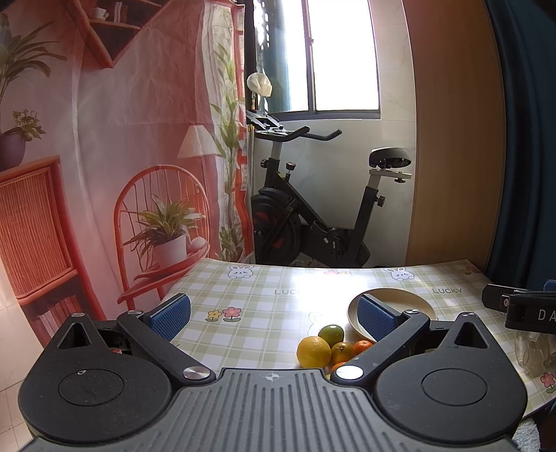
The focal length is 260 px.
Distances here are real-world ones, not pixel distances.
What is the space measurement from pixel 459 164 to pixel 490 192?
0.138m

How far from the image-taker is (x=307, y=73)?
149.4 centimetres

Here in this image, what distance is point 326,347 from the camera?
37.8cm

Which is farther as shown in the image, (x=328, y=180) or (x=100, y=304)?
(x=328, y=180)

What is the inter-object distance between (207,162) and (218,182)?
114mm

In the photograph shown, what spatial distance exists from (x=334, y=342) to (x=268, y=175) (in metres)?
1.183

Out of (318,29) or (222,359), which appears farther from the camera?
(318,29)

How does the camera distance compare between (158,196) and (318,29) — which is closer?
(158,196)

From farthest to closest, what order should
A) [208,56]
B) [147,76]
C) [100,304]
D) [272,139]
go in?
1. [272,139]
2. [208,56]
3. [147,76]
4. [100,304]

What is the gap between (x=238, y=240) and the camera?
1347 millimetres

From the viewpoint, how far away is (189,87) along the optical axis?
82.0cm

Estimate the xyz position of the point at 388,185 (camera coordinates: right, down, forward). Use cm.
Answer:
(71.0, -30.3, 146.9)

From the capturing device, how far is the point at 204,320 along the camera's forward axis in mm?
526

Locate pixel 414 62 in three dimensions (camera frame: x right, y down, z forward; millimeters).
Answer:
(448, -546, 596)

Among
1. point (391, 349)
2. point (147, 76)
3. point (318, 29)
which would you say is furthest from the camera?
point (318, 29)

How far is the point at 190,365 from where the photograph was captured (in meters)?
0.064

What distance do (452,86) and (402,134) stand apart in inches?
26.49

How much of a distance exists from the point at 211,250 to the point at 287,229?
0.557 m

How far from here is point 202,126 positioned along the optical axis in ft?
2.963

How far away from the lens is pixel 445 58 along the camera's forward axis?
530 millimetres

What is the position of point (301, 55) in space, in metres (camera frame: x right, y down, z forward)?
(0.200, -1.239, 1.483)

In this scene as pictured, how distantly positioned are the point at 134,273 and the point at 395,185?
1.450 meters

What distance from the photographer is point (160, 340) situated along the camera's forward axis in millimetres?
75
